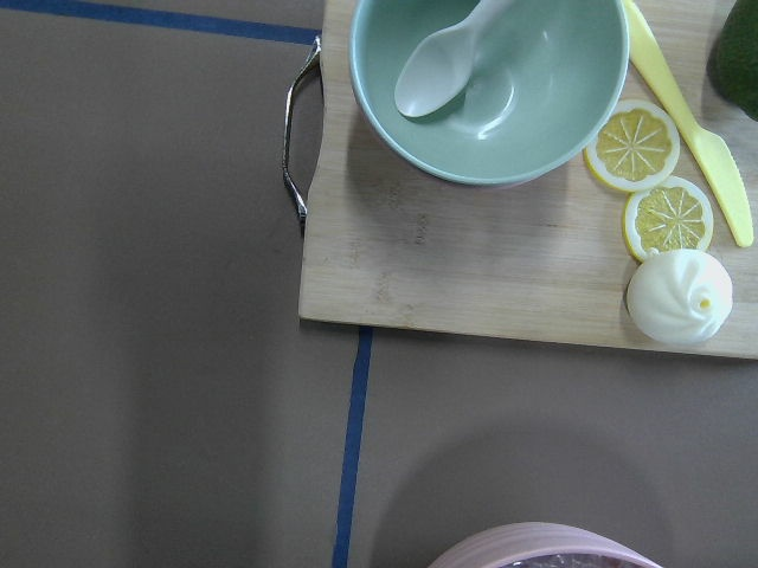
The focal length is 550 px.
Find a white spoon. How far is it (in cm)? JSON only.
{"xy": [438, 70], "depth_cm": 30.4}
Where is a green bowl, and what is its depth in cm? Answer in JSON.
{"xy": [546, 85], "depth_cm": 30.6}
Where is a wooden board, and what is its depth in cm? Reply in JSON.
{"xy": [411, 249], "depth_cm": 34.0}
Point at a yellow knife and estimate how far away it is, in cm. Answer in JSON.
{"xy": [708, 148], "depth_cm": 34.5}
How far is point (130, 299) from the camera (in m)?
0.344
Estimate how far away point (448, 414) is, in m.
0.352
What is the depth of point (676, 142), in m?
0.344
